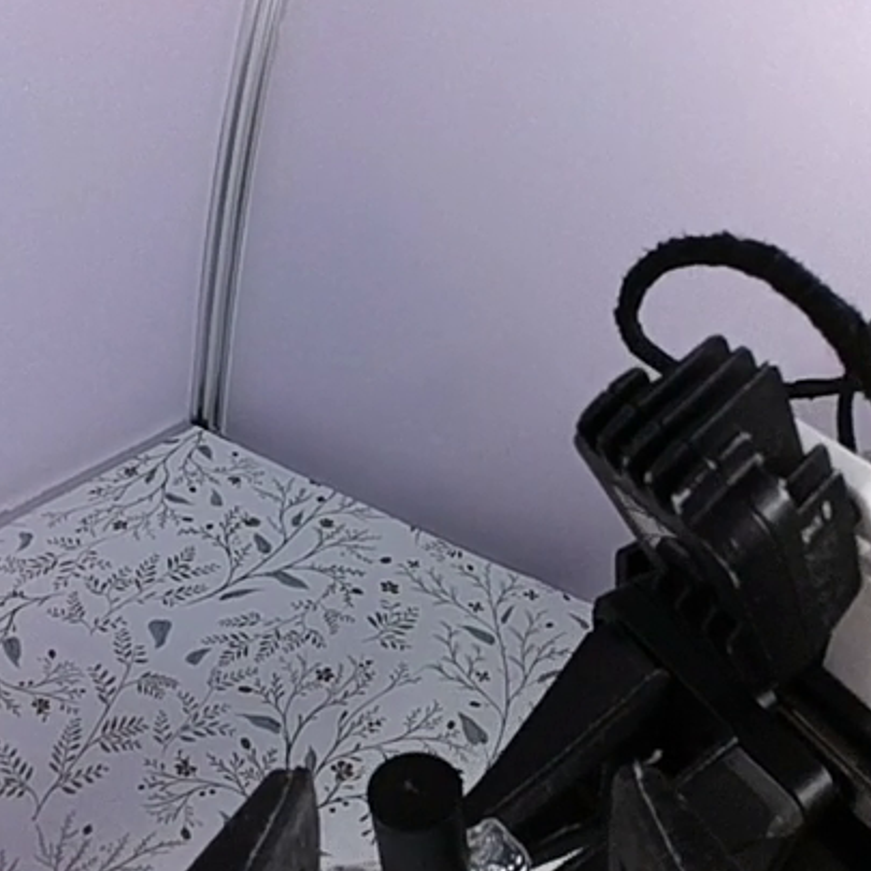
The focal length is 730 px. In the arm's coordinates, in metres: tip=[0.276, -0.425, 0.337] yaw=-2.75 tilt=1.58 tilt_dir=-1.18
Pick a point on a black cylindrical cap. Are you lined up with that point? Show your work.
Black cylindrical cap: pixel (413, 788)
Going straight down, the gripper lands at: (439, 861)
Gap right in the picture: about -0.005 m
Gap up in the picture: about 0.008 m
Picture right, in the arm's axes = (cos(yaw), sin(yaw)) = (cos(-2.75), sin(-2.75)) = (-0.924, -0.382)
Picture up, in the arm's axes = (-sin(yaw), cos(yaw)) = (0.382, -0.924)
Move = gap right * picture right + gap up * picture up = -0.005 * (-0.924, -0.382) + 0.008 * (0.382, -0.924) = (0.008, -0.005) m
Goal = tip + move = (0.276, -0.425) + (0.008, -0.005) = (0.284, -0.430) m
Distance to move = sqrt(0.008^2 + (-0.005)^2) = 0.009 m
Lined up (within 0.02 m)? 0.009 < 0.02, so yes
